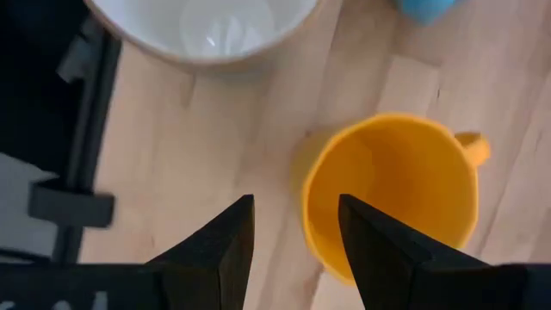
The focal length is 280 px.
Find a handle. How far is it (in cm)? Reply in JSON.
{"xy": [475, 143], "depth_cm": 14.8}
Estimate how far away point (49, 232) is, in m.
0.209
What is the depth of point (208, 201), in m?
0.221
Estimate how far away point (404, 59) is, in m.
0.221
